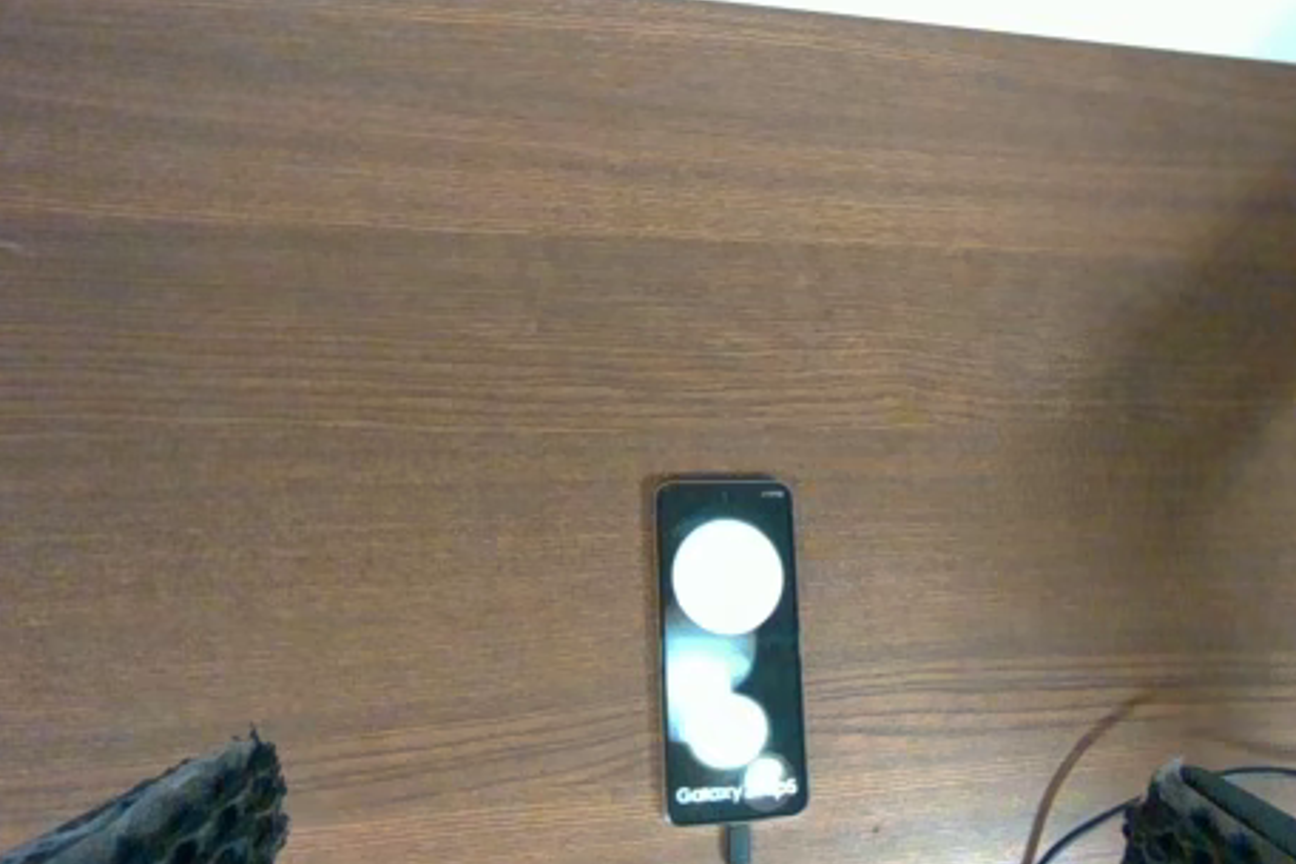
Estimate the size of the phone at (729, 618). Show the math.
Real size ≈ 16.6 cm
Opposite edges: (725, 480), (736, 821)
Size in the image = sqrt((736 - 725)^2 + (821 - 480)^2) = 341 px
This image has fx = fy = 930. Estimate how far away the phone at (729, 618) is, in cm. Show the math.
Distance = focal length * real size / size in the image = 930 * 16.6 / 341 = 45.3 cm
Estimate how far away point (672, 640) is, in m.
0.450
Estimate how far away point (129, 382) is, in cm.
41.9
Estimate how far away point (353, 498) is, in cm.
43.3
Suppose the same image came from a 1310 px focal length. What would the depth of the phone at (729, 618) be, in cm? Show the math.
Distance = focal length * real size / size in the image = 1310 * 16.6 / 341 = 63.8 cm
